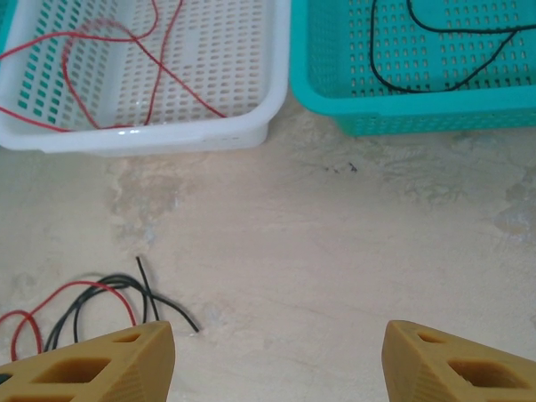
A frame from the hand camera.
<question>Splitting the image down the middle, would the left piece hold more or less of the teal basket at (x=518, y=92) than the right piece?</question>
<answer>less</answer>
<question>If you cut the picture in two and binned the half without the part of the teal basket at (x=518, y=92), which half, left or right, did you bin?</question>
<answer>left</answer>
